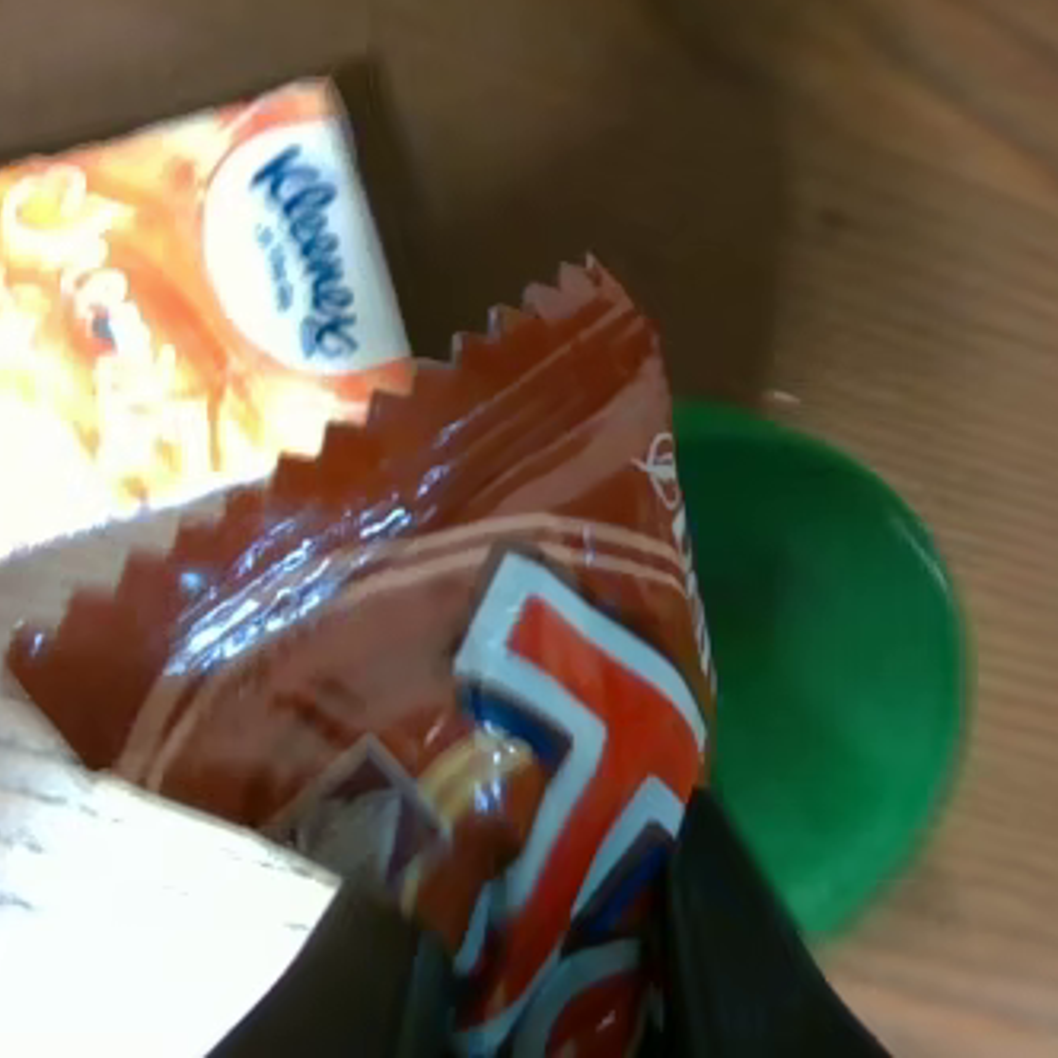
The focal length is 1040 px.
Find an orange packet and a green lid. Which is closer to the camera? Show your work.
Orange packet: pixel (119, 310), depth: about 14.5 cm
Green lid: pixel (820, 575), depth: about 20.7 cm
Compare the depths: 14.5 < 20.7
Closer: orange packet
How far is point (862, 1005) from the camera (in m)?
0.222
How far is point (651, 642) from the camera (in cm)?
8.3
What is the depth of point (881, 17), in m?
0.197
